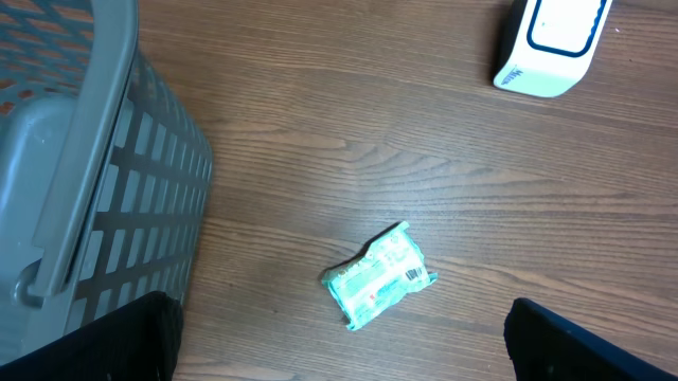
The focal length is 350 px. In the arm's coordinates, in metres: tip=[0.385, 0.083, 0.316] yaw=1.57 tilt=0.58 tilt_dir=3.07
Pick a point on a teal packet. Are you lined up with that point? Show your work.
Teal packet: at (371, 282)
Where the gripper would land: (327, 251)
Gap right in the image ≈ 0.050 m
Gap up in the image ≈ -0.032 m
Image right, in the arm's axes = (cos(yaw), sin(yaw)) = (cos(1.57), sin(1.57)) = (0.001, 1.000)
Image up, in the arm's axes = (-sin(yaw), cos(yaw)) = (-1.000, 0.001)
Move = gap right × image right + gap up × image up = 0.050 × (0.001, 1.000) + (-0.032) × (-1.000, 0.001) = (0.032, 0.050) m
New position = tip + move = (0.385, 0.083) + (0.032, 0.050) = (0.417, 0.133) m
Distance to move = √(0.032² + 0.050²) = 0.059 m
Lined up (within 0.02 m)? 0.059 ≥ 0.02, so no
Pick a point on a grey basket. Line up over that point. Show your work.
Grey basket: at (107, 151)
Where the gripper would land: (327, 251)
Gap right in the image ≈ -0.096 m
Gap up in the image ≈ 0.055 m
Image right, in the arm's axes = (cos(yaw), sin(yaw)) = (cos(1.57), sin(1.57)) = (0.001, 1.000)
Image up, in the arm's axes = (-sin(yaw), cos(yaw)) = (-1.000, 0.001)
Move = gap right × image right + gap up × image up = -0.096 × (0.001, 1.000) + 0.055 × (-1.000, 0.001) = (-0.055, -0.096) m
New position = tip + move = (0.385, 0.083) + (-0.055, -0.096) = (0.330, -0.013) m
Distance to move = √((-0.055)² + (-0.096)²) = 0.111 m
Lined up already (within 0.02 m)? 0.111 ≥ 0.02, so no
